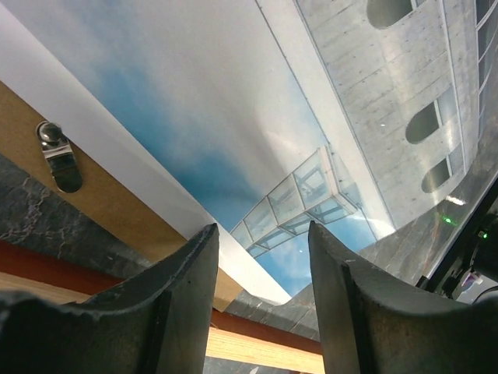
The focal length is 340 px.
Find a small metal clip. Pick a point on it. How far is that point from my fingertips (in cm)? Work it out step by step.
Where the fingertips would meet: pixel (263, 230), depth ≈ 14.9 cm
Small metal clip: pixel (57, 149), depth ≈ 10.4 cm
Ahead = object depth − fingertip depth = 10.4 − 14.9 = -4.5 cm
Right of the fingertips ≈ -6.3 cm
Down from the fingertips ≈ -3.0 cm
Distance = √(ahead² + right² + down²) = √((-4.5)² + (-6.3)² + (-3.0)²) = 8.3 cm
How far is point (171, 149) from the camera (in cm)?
12.7
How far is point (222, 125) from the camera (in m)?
0.14
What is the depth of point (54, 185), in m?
0.11
